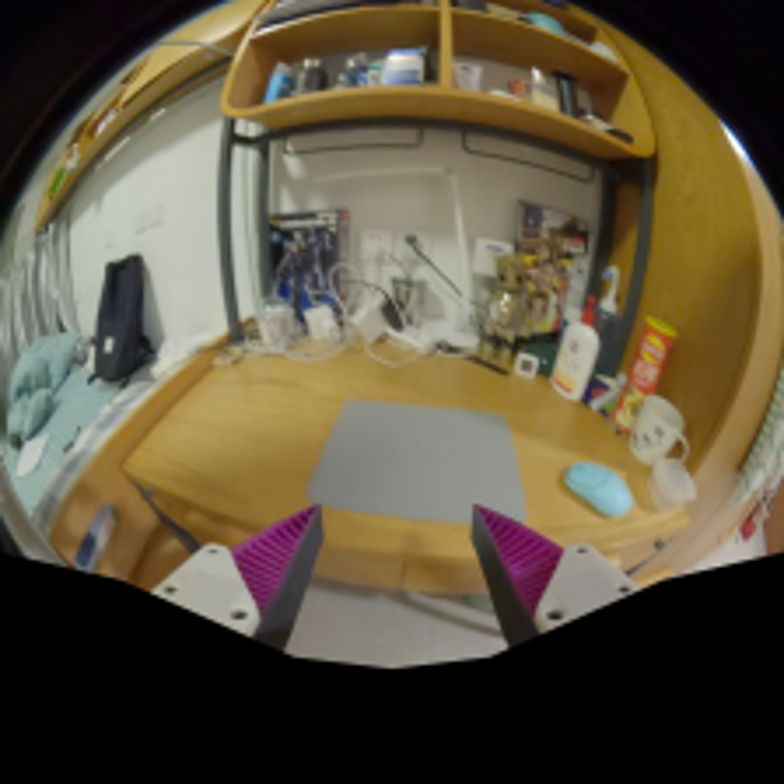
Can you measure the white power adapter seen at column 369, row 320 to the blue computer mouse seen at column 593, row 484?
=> 21.0 inches
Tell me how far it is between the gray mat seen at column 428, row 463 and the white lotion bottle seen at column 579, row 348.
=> 13.7 inches
